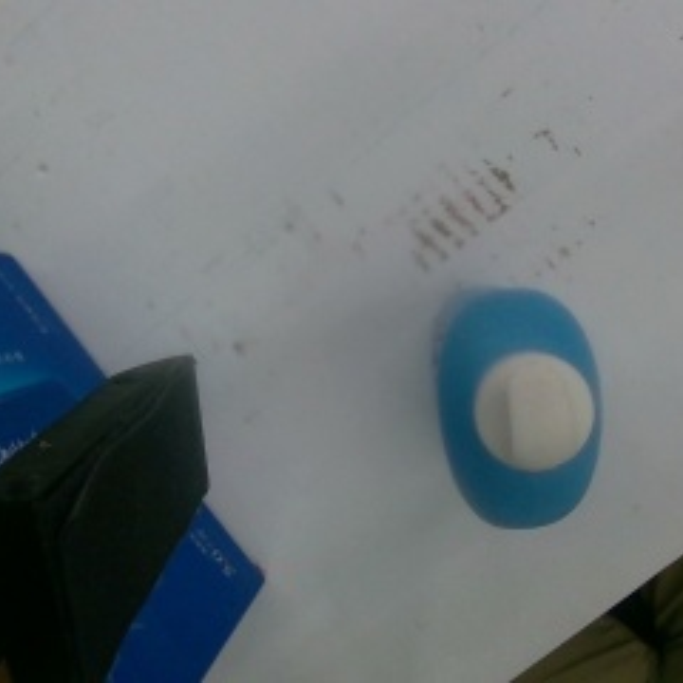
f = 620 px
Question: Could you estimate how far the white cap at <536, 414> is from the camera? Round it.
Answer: The depth is 0.16 m.

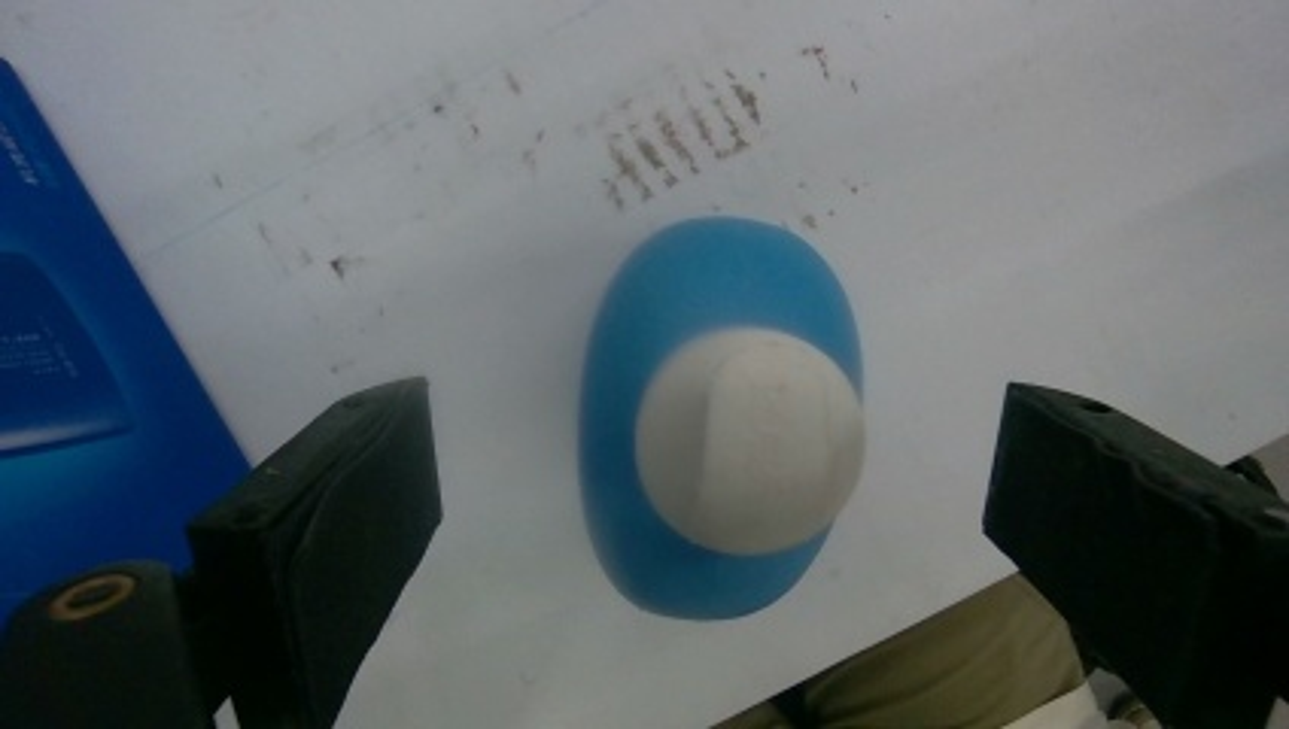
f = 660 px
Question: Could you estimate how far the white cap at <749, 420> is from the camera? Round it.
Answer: The depth is 0.08 m.

